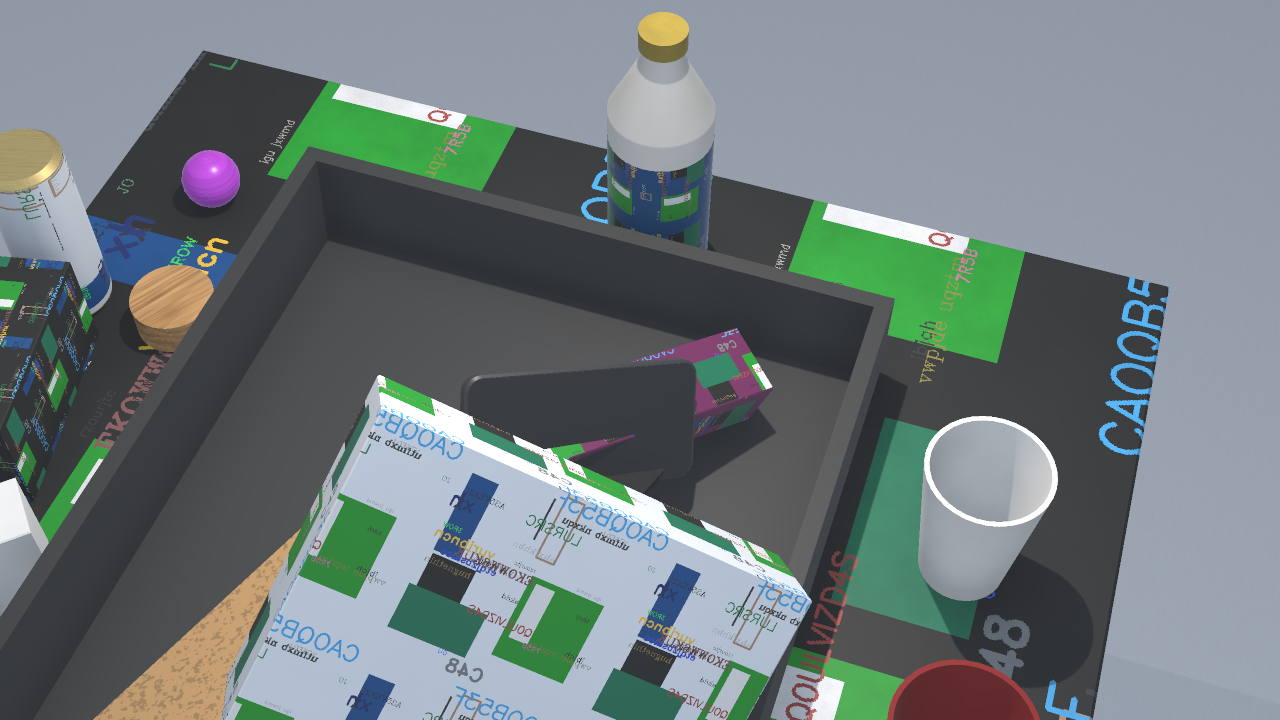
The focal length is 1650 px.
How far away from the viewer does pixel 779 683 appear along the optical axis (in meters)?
0.925

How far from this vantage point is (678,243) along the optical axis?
1.046 m

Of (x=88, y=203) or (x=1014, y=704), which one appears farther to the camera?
(x=88, y=203)

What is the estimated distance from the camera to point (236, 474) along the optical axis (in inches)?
40.21

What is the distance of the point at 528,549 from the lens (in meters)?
0.752

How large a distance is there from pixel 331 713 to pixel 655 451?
286 mm

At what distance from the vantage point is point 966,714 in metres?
0.886

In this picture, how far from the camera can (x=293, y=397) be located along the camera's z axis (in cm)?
105.8

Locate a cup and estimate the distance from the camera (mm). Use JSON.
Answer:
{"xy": [986, 488], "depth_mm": 971}

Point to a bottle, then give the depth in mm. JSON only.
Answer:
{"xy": [661, 139], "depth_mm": 995}

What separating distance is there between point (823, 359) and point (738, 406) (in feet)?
0.280

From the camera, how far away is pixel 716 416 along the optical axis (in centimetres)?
101.1

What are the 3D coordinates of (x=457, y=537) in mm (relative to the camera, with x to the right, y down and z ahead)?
(-83, 80, 745)

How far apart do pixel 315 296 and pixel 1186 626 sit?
1001 mm

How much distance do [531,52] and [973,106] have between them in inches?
22.93

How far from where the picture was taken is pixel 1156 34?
7.260ft

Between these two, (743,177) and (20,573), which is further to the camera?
(743,177)

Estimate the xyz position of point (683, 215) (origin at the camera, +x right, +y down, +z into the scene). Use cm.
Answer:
(2.8, -9.2, 105.0)

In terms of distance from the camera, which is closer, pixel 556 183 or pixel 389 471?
pixel 389 471
